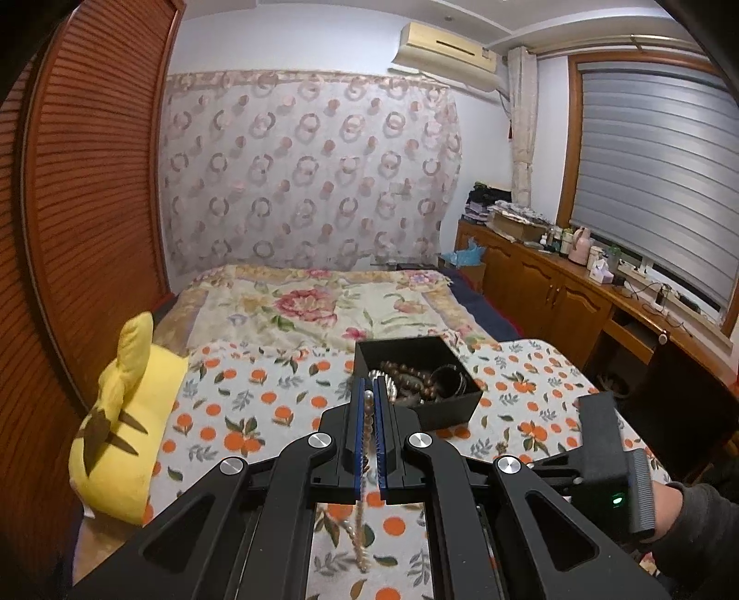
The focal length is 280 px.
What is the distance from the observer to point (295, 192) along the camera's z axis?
187.5 cm

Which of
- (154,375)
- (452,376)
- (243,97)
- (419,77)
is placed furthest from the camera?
(419,77)

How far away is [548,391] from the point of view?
1.307 feet

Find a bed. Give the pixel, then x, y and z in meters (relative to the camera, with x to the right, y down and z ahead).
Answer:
[314,305], at (-0.230, -0.038, 1.185)

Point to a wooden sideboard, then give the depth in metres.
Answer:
(554, 286), 1.407 metres

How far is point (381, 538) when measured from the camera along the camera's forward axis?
0.657ft

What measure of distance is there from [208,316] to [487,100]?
2636 mm

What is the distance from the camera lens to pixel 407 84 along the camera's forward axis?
1.64 m

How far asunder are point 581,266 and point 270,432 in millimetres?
1939

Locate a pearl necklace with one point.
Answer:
(359, 531)

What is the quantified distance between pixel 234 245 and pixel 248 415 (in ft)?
6.37

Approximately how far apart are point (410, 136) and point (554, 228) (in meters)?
1.28

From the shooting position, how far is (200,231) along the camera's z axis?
1792 mm

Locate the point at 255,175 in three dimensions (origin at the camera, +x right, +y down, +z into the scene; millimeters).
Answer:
(-811, -988, 1730)

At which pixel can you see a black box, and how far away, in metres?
(418,374), 0.388 metres

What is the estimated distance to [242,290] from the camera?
1.18 meters

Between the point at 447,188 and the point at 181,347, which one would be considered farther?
the point at 447,188

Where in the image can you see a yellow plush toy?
(123,429)

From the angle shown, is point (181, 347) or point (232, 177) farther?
point (232, 177)

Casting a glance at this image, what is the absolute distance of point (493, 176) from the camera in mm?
2161

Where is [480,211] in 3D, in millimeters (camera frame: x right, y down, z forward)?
(912, -847, 2102)

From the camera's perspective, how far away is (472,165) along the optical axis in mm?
2084
